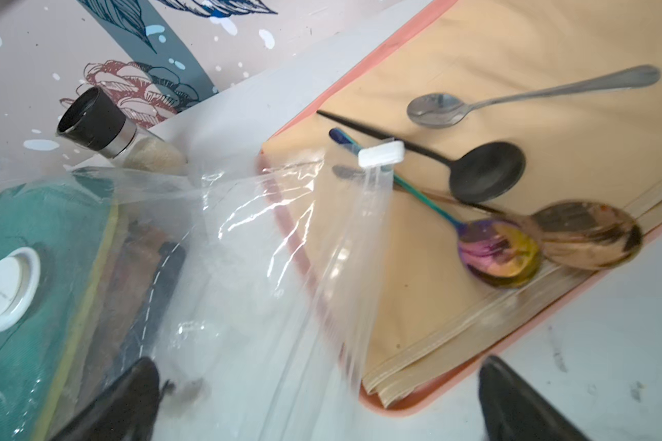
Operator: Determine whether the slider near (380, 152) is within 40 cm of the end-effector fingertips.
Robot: yep
